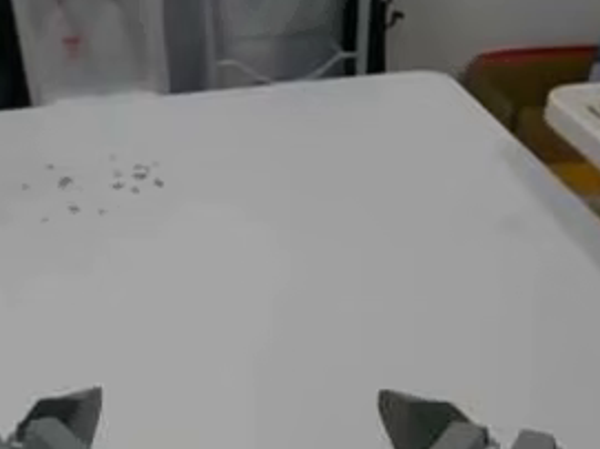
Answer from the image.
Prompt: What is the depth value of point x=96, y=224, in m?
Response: around 0.464 m

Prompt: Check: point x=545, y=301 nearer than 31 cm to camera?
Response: no

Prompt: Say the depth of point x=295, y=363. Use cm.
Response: around 35.8 cm

